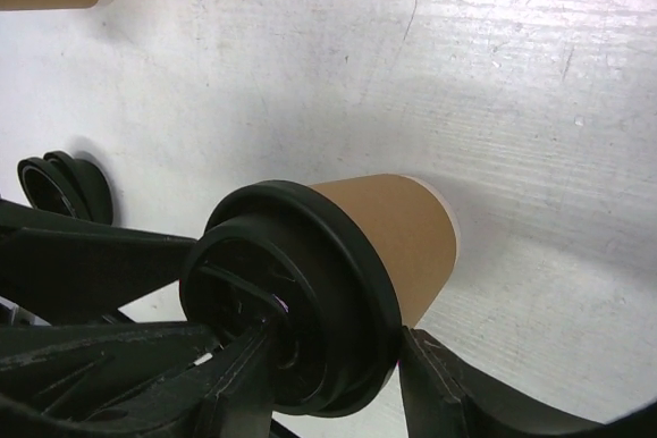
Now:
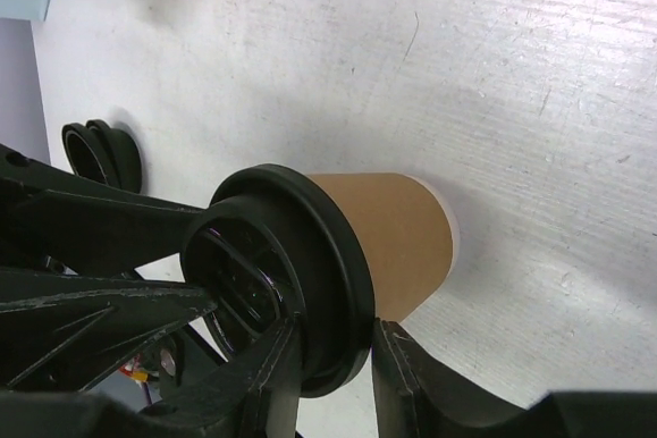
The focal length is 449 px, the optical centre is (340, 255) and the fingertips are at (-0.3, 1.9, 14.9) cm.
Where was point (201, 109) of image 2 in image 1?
[174, 124]
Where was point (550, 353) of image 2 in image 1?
[601, 325]
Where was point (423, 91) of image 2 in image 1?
[430, 70]
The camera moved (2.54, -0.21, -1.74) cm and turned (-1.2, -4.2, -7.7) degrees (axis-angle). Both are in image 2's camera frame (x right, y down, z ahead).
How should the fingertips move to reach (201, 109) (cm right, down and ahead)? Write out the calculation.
Same point in image 1: (174, 124)
Lens distortion: small
With the camera's turn undone = (174, 124) rotated by (1.2, 4.2, 7.7) degrees = (229, 98)
Parallax in x = 229 − 201 = 28 px
Pixels from centre = 229 − 340 = -111 px
Depth = (focal length × move right − pixels from centre × move ahead) / parallax = (449 × 2.54 − (-111) × (-1.74)) / 28 = (1140.46 − 193.14) / 28 = 947.32 / 28 = 33.8 cm
Right of the camera = (x − centre x) × depth / focal length = (201 − 340) × 33.8 / 449 = -10.5 cm
Down from the camera = (y − centre y) × depth / focal length = (109 − 255) × 33.8 / 449 = -11.0 cm
Offset = (right, down, depth) − fingertips = (-10.5, -11.0, 33.8) − (-0.3, 1.9, 14.9) = (-10.2, -12.9, 18.9) cm
If I closed now, would that point be between the fingertips? no
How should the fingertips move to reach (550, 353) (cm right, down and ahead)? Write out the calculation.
Same point in image 1: (601, 325)
Lens distortion: small
With the camera's turn undone = (601, 325) rotated by (1.2, 4.2, 7.7) degrees = (634, 356)
Parallax in x = 634 − 550 = 84 px
Pixels from centre = 634 − 340 = 294 px
Depth = (focal length × move right − pixels from centre × move ahead) / parallax = (449 × 2.54 − 294 × (-1.74)) / 84 = (1140.46 − (-511.56)) / 84 = 1652.02 / 84 = 19.7 cm
Right of the camera = (x − centre x) × depth / focal length = (550 − 340) × 19.7 / 449 = 9.2 cm
Down from the camera = (y − centre y) × depth / focal length = (353 − 255) × 19.7 / 449 = 4.3 cm
Offset = (right, down, depth) − fingertips = (9.2, 4.3, 19.7) − (-0.3, 1.9, 14.9) = (9.5, 2.4, 4.8) cm
If I closed now, would that point be between the fingertips? no
